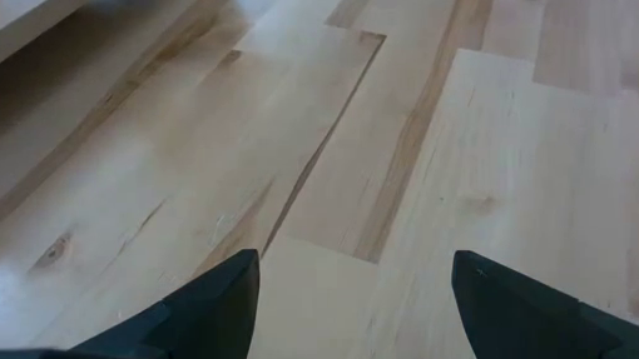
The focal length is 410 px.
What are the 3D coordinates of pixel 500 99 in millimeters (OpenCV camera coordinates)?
(95, -42, 213)

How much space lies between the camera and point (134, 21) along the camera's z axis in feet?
0.936

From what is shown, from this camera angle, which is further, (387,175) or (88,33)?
(88,33)

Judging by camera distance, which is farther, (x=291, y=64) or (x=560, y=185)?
(x=291, y=64)

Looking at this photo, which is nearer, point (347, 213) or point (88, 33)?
point (347, 213)

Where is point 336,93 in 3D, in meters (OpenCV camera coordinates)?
(0.009, -0.047, 0.225)

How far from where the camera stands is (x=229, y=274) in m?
0.087

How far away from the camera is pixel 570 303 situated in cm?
7.2

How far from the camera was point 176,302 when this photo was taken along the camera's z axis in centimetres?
7.3

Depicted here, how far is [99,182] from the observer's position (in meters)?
0.192

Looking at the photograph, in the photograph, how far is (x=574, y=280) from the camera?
148mm

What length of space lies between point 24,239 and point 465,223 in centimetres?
18.8

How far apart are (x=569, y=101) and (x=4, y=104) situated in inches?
12.20

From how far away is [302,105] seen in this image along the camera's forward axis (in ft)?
0.722

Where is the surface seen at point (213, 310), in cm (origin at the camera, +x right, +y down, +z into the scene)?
(-1.9, 2.4, 7.2)

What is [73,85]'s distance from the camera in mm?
241

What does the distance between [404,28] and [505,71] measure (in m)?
0.071

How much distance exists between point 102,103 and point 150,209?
8.9 centimetres

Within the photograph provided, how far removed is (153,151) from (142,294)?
0.077 metres

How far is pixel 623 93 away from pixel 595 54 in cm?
3.5

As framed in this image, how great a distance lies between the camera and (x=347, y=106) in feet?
0.712
